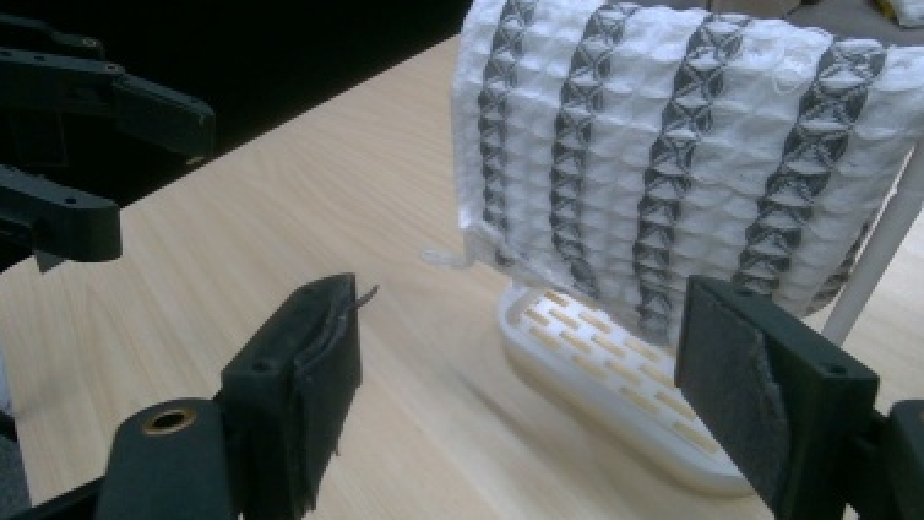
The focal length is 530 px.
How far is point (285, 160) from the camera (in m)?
0.513
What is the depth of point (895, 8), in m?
1.695
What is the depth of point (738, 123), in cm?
14.4
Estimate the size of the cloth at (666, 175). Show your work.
Physical size ~ 14.0 cm
Opposite edges: (454, 147), (881, 204)
Size in pixels = sqrt((881 - 454)**2 + (204 - 147)**2) = 431 px
